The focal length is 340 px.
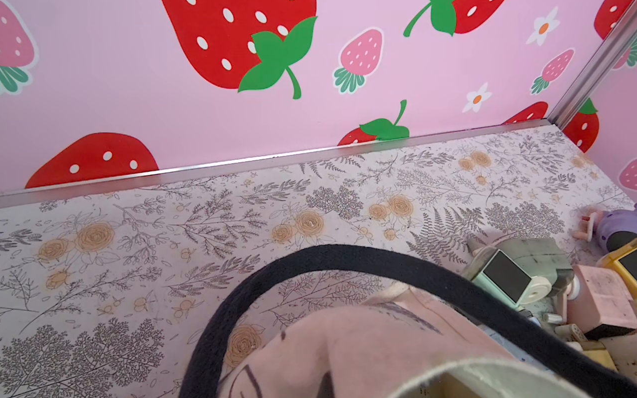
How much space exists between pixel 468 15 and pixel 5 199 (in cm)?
64.1

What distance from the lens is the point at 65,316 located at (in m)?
0.366

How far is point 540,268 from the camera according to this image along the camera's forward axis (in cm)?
37.6

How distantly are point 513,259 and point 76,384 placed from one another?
464 millimetres

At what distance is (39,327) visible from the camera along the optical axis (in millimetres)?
358

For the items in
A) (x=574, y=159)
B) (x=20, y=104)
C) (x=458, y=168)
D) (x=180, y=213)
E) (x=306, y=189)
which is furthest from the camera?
(x=574, y=159)

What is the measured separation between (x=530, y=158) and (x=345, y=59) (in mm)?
405

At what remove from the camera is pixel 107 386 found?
1.095 ft

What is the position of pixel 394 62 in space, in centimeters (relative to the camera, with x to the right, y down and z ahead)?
(11.3, -18.7, 48.0)

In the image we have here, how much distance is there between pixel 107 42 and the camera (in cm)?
35.6

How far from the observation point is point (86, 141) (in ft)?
1.400

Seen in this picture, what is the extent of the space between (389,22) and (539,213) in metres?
0.368

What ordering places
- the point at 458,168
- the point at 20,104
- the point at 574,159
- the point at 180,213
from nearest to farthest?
the point at 20,104 → the point at 180,213 → the point at 458,168 → the point at 574,159

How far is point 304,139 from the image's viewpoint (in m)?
0.530

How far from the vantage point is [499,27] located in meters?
0.491

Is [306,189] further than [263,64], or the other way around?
[306,189]

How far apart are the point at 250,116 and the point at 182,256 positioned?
19.0cm

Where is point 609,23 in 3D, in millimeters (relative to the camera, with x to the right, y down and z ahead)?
(525, -297, 552)

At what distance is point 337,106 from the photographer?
0.506 meters

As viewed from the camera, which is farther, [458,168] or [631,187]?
[631,187]

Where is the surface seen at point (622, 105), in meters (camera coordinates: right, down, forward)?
(0.605, -0.174, 0.609)

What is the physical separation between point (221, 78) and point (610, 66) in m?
0.733

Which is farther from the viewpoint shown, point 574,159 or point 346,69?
point 574,159
